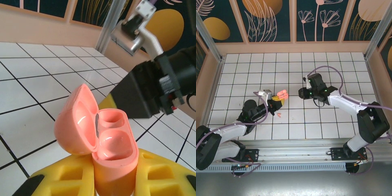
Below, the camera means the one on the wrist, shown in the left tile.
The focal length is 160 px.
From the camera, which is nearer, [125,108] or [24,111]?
[125,108]

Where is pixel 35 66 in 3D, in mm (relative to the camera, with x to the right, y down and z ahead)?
(-181, -91, 486)

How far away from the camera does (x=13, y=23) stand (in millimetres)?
519

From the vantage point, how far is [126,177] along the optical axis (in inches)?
2.62

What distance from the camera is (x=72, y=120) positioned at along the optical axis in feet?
0.21

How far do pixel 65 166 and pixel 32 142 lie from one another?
23.7 cm

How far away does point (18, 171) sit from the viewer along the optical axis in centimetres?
23.7

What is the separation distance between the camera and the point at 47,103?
37.8cm

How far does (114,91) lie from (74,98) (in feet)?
0.37

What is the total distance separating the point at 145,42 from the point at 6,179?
0.26 m

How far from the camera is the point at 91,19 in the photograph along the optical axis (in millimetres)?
739

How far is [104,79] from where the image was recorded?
0.60m

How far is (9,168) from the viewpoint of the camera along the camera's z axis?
0.24 m

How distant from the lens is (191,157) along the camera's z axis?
1.344ft

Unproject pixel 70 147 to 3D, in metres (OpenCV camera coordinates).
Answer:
(-0.011, 0.020, 0.066)

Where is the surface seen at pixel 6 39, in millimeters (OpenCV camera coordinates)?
(-291, -186, 534)

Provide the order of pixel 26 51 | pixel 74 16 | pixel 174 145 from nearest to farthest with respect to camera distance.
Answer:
1. pixel 174 145
2. pixel 26 51
3. pixel 74 16

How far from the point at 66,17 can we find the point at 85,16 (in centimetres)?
9.7

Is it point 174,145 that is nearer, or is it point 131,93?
point 131,93

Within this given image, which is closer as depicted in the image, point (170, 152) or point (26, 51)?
point (170, 152)

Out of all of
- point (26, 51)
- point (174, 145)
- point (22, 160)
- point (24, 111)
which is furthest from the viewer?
point (26, 51)

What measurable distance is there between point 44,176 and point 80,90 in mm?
47

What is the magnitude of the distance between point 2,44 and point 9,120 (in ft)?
1.08
